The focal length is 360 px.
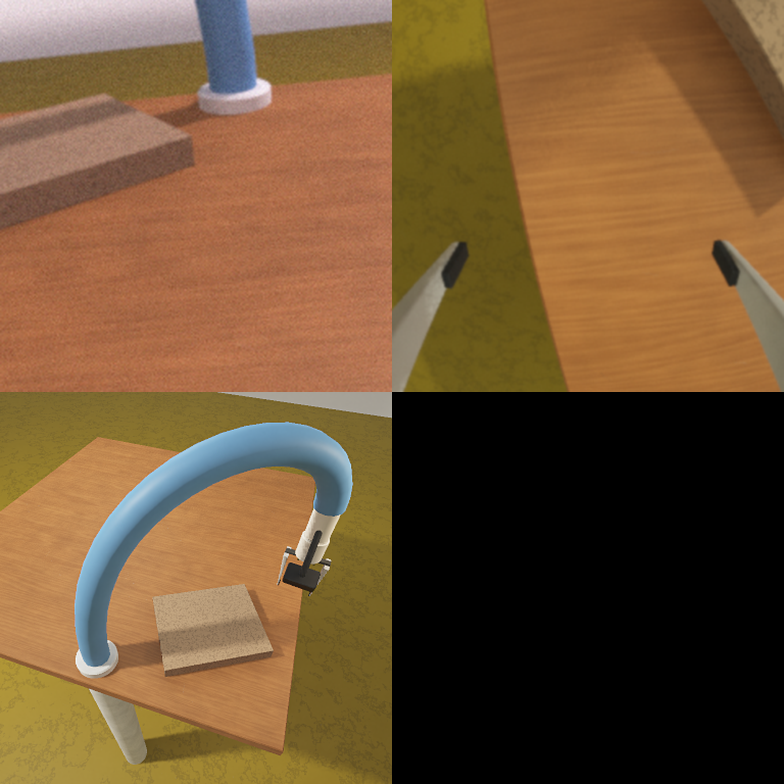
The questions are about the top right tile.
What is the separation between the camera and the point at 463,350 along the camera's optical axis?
131.1 cm

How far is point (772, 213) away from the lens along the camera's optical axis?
0.18 metres

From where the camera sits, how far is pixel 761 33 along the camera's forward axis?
0.12 meters

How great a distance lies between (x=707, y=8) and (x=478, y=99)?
886 millimetres

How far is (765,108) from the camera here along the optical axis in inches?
6.35

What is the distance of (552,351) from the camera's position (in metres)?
1.30

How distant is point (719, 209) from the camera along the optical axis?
0.600 ft

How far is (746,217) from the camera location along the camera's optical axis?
0.18m

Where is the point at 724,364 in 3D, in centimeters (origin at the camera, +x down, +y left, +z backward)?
(12.6, -10.1, -23.3)

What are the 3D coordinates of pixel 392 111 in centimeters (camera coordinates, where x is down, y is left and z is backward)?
(-24.8, 58.8, -93.9)

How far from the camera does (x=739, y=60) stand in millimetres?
152

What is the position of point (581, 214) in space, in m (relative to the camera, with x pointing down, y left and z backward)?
(0.010, 0.004, -0.183)

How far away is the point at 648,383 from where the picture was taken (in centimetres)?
23.8
